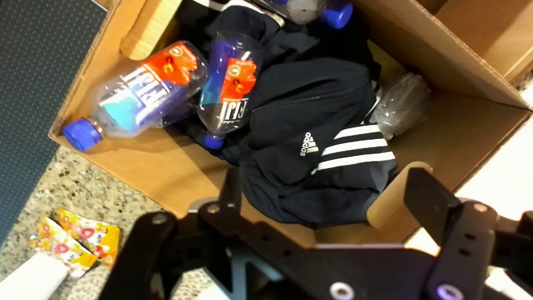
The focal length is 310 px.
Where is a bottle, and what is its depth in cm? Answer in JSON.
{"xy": [147, 94], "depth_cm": 33.9}
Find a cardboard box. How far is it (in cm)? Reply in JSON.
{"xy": [478, 111], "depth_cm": 36.8}
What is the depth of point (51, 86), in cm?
146.2
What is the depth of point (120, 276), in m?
0.082
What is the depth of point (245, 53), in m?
0.397
